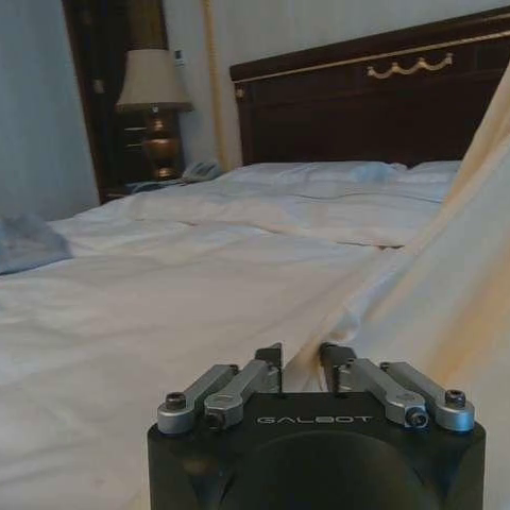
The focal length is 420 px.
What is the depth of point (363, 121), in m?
1.863
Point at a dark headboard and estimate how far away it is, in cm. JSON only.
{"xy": [311, 105], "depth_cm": 200.2}
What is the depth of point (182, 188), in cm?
158.9
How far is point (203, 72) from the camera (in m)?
2.434
